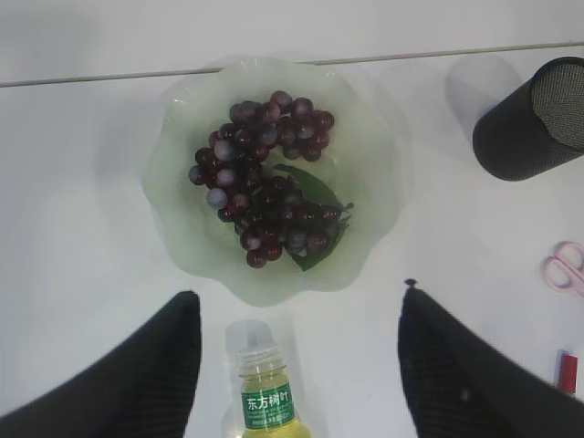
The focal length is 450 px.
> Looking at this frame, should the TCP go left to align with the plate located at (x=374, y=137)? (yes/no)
no
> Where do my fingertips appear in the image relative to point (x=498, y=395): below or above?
above
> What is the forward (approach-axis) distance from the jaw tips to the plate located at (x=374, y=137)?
approximately 30.3 centimetres
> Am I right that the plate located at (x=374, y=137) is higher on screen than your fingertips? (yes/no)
yes
